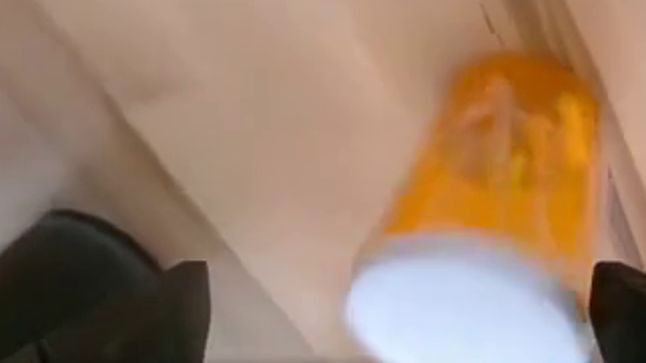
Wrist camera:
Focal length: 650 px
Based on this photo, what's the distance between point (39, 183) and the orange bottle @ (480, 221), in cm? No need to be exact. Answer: ~21 cm
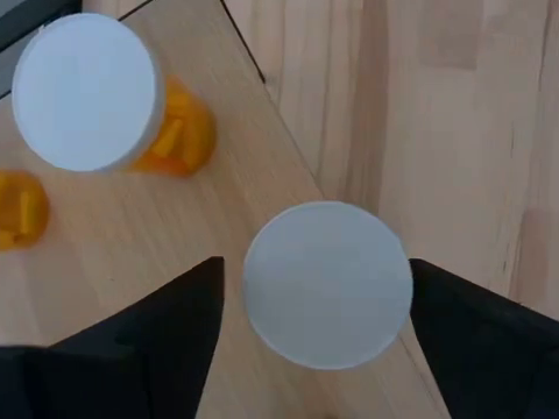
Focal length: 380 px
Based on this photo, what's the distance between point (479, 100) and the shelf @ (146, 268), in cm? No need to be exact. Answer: ~27 cm
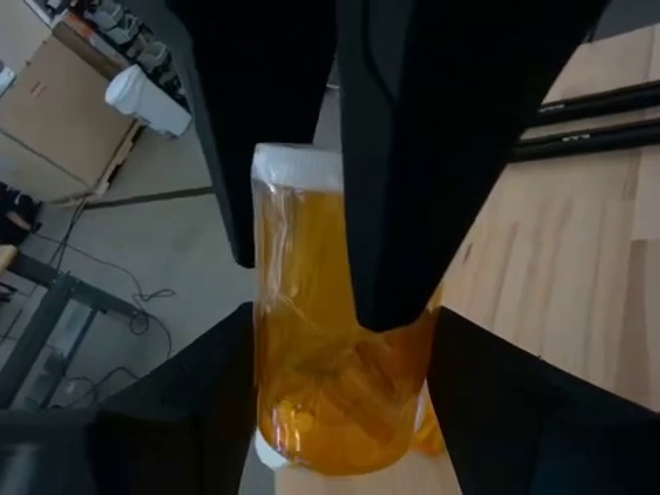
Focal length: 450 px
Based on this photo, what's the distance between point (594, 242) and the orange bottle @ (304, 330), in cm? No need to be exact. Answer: ~49 cm
